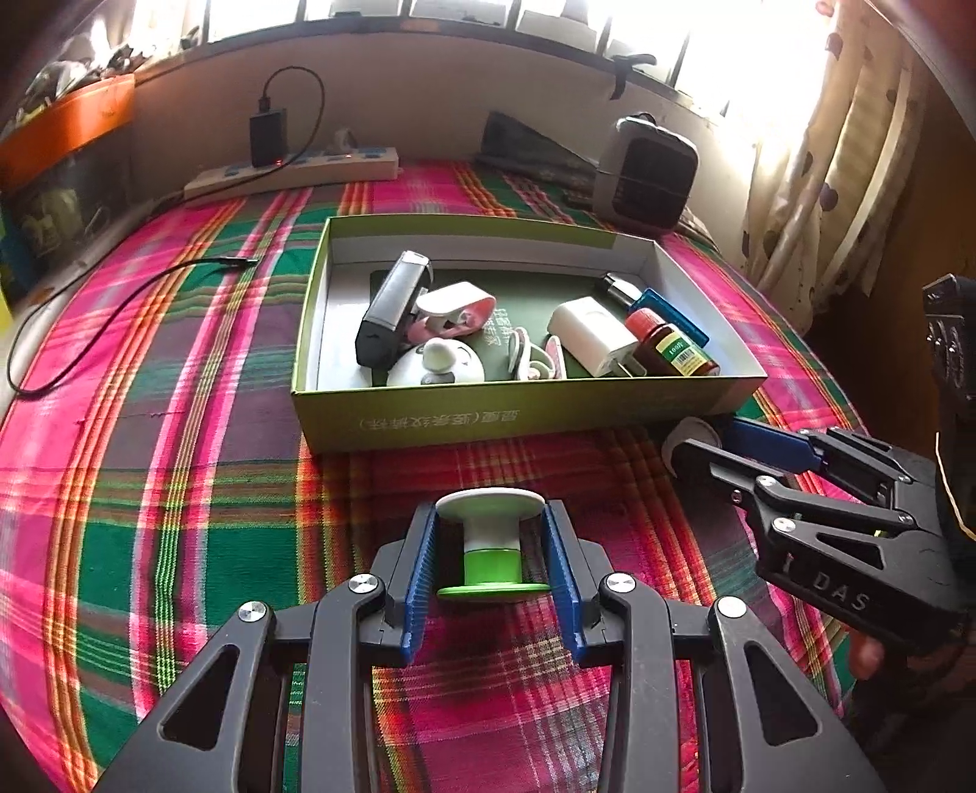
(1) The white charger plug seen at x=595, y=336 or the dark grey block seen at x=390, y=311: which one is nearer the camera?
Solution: The dark grey block.
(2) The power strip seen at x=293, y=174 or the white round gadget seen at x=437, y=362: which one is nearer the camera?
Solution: The white round gadget.
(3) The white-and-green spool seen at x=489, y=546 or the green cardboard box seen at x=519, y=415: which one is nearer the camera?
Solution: The white-and-green spool.
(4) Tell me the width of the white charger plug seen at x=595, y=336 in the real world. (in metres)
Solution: Around 0.044 metres.
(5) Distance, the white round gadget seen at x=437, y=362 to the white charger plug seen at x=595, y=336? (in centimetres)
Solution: Around 8.4 centimetres.
